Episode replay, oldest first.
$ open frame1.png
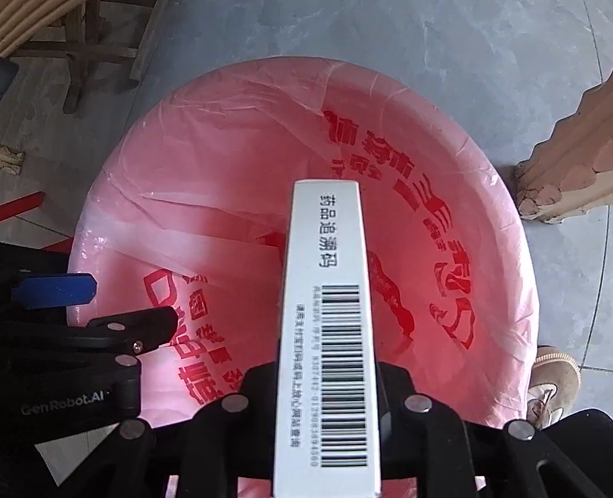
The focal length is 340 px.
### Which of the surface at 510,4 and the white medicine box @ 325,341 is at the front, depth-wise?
The white medicine box @ 325,341 is nearer the lens.

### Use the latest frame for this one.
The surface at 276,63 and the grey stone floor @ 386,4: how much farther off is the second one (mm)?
272 mm.

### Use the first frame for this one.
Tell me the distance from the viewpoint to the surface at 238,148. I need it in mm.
It's 215 mm away.

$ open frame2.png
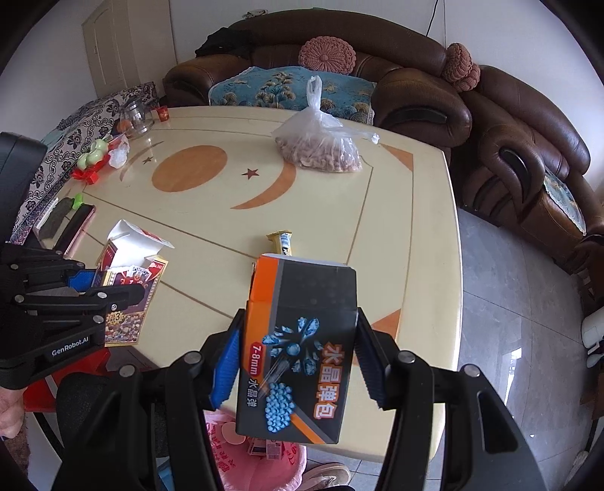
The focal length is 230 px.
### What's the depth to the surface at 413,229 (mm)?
I'd estimate 397 mm.

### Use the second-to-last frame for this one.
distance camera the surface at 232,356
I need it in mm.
That's 295 mm.

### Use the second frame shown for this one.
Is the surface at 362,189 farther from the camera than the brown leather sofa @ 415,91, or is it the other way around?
That would be the brown leather sofa @ 415,91.

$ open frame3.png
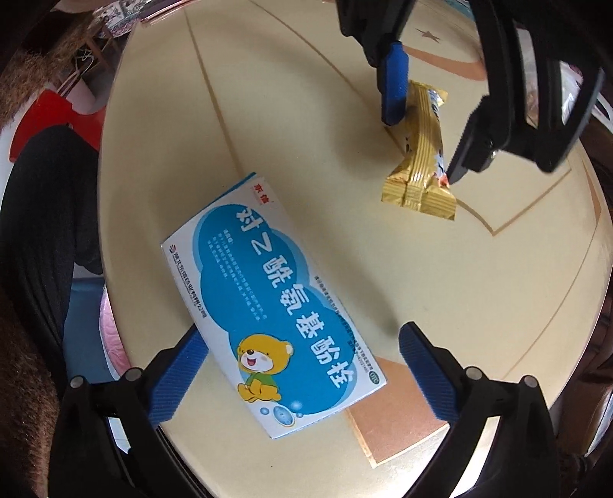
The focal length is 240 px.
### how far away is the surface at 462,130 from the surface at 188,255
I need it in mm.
217 mm or so.

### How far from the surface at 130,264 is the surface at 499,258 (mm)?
About 250 mm apart.

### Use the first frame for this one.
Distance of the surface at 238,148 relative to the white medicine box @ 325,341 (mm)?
That's roughly 178 mm.

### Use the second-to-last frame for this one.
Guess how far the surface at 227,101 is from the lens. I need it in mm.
The depth is 1073 mm.

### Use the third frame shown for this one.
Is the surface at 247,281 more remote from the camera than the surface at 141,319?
no

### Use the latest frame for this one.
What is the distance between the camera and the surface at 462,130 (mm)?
Its depth is about 141 mm.

